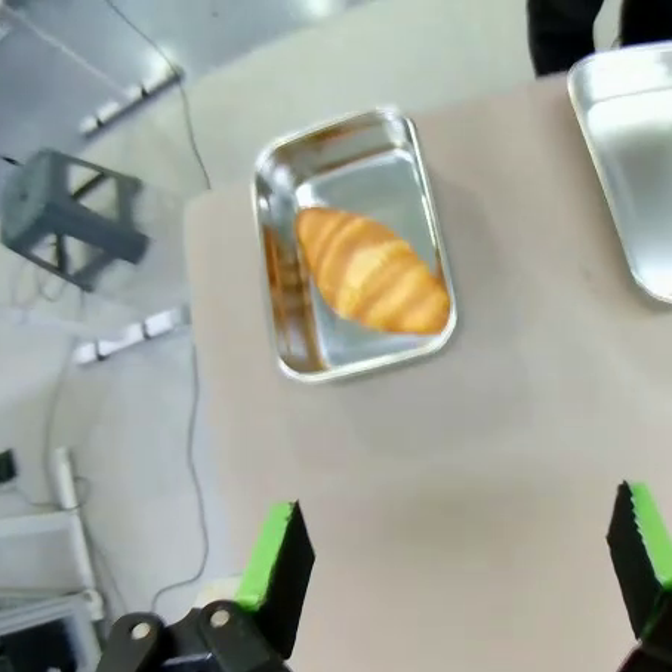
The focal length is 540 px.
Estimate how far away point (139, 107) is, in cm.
167.0
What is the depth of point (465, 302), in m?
0.381
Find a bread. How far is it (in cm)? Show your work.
Position in the image: (375, 270)
Edge pixels: (332, 308), (402, 239)
Span in the image = √((402 - 332)² + (308 - 239)²) = 98 px
Actual span ≈ 6.7 cm
Distance = focal length · actual span / span in the image = 540 · 6.7 / 98 = 36.9 cm
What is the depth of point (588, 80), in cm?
32.6
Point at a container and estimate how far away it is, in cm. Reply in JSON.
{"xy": [387, 172], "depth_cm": 39.7}
